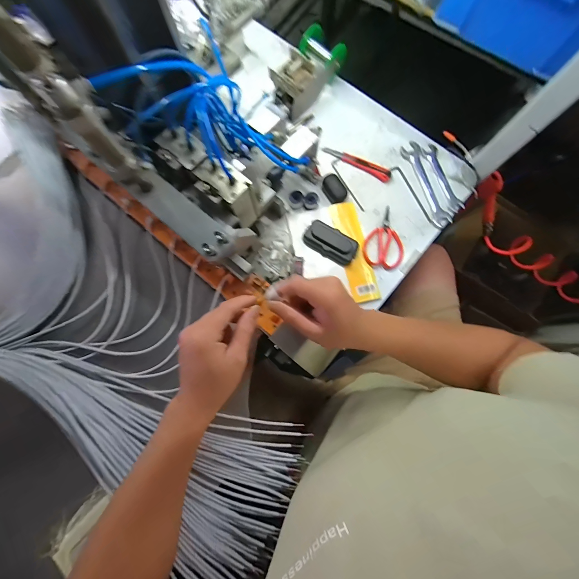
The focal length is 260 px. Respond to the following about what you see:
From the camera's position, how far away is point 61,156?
419mm

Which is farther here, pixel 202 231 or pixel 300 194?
pixel 300 194

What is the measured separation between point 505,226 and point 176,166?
1.089 meters

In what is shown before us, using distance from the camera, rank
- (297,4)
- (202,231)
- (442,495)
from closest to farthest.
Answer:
1. (442,495)
2. (202,231)
3. (297,4)

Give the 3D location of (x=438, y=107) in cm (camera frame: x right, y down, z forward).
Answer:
(74.7, -91.2, 132.3)

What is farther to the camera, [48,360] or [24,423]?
[24,423]

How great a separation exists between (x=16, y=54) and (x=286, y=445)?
1.484 feet

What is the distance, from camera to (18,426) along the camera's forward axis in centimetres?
40.2

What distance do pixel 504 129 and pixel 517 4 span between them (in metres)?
0.163

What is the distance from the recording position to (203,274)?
38.5 cm

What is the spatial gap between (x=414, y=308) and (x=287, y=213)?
374 millimetres

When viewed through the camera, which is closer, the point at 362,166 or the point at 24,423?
the point at 24,423

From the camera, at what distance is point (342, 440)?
330 mm

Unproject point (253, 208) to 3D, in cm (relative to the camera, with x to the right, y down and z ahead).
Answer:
(-5.7, -12.8, 41.6)

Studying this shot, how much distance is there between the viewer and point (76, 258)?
39.8 cm

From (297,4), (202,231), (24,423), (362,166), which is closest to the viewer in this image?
(202,231)

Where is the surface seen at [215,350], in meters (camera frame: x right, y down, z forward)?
(-0.075, 0.062, 0.266)

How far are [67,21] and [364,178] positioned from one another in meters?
0.494

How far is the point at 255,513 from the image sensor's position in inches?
13.22

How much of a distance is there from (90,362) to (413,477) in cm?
41.4

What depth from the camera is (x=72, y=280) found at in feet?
1.287

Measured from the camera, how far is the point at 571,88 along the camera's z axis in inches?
14.27

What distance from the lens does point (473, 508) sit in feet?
0.620
